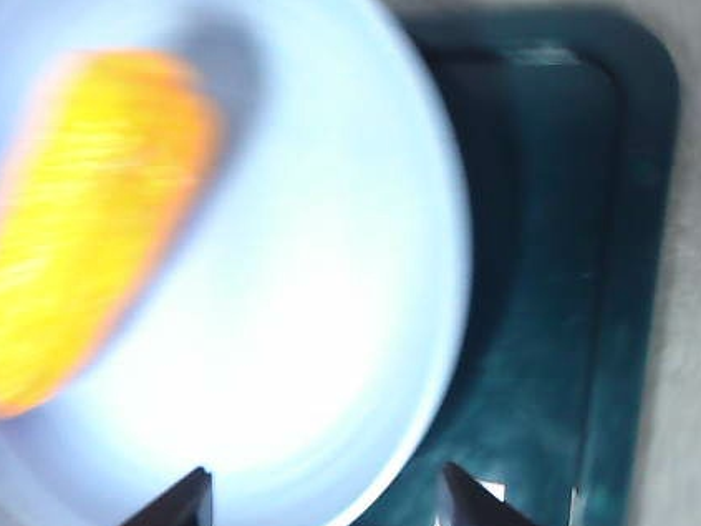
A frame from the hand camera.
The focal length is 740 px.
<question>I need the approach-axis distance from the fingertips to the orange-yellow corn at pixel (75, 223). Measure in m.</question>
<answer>about 0.101 m</answer>
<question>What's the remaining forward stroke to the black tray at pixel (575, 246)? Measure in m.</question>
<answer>about 0.082 m</answer>
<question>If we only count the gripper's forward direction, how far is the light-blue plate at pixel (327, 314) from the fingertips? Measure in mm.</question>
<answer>about 105 mm</answer>
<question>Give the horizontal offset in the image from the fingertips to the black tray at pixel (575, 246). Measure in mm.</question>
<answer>right: 64 mm</answer>
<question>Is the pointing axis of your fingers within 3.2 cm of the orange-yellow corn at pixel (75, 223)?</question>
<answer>nope</answer>
